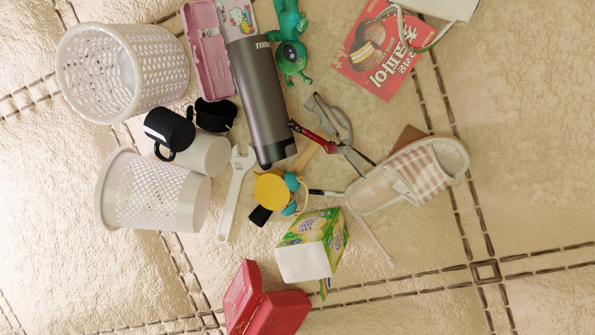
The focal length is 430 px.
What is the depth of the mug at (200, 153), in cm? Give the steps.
Edge pixels: (177, 152), (224, 169)
Real size across the line of sight: about 11.0 cm
Apparent size = sqrt((224 - 177)^2 + (169 - 152)^2) = 50 px
Distance = focal length * real size / apparent size = 430 * 11.0 / 50 = 94.6 cm
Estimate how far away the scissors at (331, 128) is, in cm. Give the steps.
Edge pixels: (288, 123), (365, 176)
Real size across the line of sight: about 18.4 cm
Apparent size = sqrt((365 - 288)^2 + (176 - 123)^2) = 93 px
Distance = focal length * real size / apparent size = 430 * 18.4 / 93 = 85.1 cm
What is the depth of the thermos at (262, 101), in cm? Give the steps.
Edge pixels: (245, 37), (278, 161)
Real size across the line of sight: about 25.2 cm
Apparent size = sqrt((278 - 245)^2 + (161 - 37)^2) = 128 px
Distance = focal length * real size / apparent size = 430 * 25.2 / 128 = 84.7 cm
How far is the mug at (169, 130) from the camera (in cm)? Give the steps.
Edge pixels: (165, 107), (165, 161)
Real size across the line of sight: about 11.2 cm
Apparent size = 161 - 107 = 54 px
Distance = focal length * real size / apparent size = 430 * 11.2 / 54 = 89.2 cm
